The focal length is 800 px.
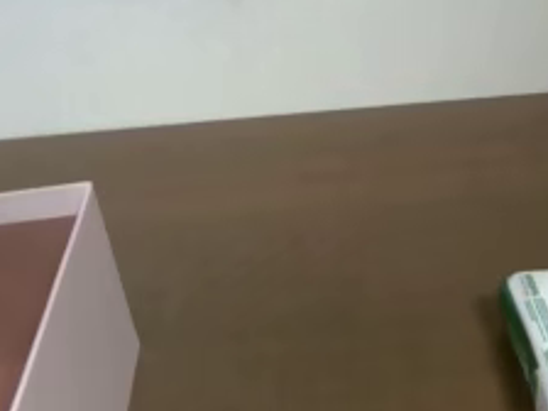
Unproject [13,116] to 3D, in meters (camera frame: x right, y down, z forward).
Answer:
(-0.202, -0.071, 0.653)

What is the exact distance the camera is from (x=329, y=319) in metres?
0.400

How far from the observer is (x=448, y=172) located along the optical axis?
20.26 inches

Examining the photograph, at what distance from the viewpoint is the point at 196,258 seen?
0.467 metres

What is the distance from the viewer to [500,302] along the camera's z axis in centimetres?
36.4

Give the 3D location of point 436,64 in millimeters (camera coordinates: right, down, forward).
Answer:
(128, -110, 607)

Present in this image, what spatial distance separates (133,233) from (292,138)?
150mm

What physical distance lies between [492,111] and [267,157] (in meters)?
0.176

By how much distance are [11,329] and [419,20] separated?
14.36 inches

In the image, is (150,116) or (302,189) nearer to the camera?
(302,189)

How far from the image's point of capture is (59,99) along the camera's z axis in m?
0.643

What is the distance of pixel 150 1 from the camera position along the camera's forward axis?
1.965ft

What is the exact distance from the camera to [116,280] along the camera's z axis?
0.372m

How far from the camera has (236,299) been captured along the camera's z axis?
1.402 ft

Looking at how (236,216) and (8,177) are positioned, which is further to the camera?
(8,177)

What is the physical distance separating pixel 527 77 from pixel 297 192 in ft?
0.731

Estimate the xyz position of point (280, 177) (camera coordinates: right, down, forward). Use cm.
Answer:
(0.6, -1.9, 54.4)

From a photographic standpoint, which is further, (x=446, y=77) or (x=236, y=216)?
(x=446, y=77)

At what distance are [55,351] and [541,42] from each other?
45.5 cm

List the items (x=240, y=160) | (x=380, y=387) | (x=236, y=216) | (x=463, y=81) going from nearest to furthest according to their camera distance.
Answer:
(x=380, y=387), (x=236, y=216), (x=240, y=160), (x=463, y=81)

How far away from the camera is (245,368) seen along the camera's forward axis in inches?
14.82

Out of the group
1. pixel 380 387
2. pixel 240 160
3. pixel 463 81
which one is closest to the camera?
pixel 380 387

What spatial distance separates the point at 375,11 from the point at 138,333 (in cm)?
31.1
